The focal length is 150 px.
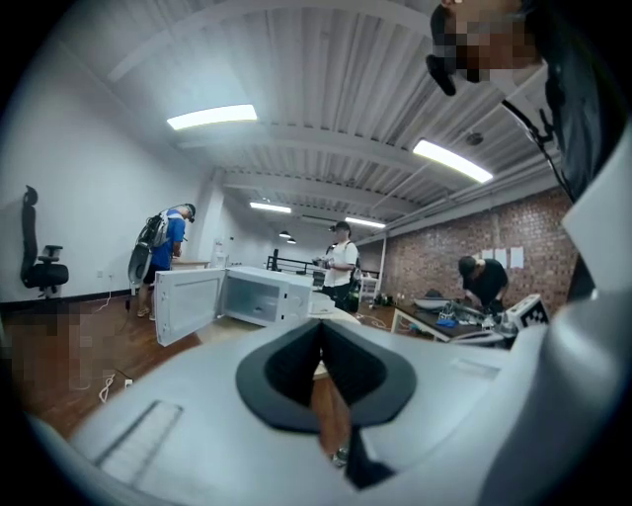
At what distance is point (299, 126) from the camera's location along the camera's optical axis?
1812 mm

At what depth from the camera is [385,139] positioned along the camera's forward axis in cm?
181.1

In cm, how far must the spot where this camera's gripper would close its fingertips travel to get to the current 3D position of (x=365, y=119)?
230.3

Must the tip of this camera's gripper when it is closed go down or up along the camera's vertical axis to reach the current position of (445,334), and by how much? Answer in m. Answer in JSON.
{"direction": "down", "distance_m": 0.530}

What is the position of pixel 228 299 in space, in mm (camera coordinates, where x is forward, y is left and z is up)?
(676, 459, -272)

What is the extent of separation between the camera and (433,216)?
315.9 centimetres

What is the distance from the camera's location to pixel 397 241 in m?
4.643

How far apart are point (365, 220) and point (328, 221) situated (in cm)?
141.8

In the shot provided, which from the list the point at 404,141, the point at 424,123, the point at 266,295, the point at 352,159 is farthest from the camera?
the point at 352,159

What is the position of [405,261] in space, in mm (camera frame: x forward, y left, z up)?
(4082, -2594, -433)

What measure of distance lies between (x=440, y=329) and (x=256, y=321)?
1.189 metres

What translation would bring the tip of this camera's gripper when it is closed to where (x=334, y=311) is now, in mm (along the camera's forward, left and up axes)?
(951, -112, -432)

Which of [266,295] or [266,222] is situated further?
[266,222]

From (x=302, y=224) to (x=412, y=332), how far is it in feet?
14.590

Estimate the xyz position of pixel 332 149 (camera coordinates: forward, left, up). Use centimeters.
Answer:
(189.4, -19.8, 137.4)

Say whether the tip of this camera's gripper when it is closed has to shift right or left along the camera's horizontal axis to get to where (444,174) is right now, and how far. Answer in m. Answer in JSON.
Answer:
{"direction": "right", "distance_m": 2.126}

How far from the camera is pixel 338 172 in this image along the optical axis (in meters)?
2.896

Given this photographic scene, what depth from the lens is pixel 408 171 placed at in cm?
200.3

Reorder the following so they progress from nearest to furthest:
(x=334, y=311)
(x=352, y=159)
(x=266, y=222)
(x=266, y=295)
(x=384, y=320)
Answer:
(x=266, y=295) → (x=334, y=311) → (x=352, y=159) → (x=384, y=320) → (x=266, y=222)

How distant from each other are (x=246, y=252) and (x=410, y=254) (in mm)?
5500

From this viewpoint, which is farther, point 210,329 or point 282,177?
point 282,177

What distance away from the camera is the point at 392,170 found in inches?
98.35

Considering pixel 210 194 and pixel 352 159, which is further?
pixel 210 194

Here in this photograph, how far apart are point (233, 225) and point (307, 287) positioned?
15.586 ft

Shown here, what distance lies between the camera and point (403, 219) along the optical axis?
12.495 ft

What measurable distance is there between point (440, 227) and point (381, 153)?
236.0 cm

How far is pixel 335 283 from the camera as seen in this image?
1.885m
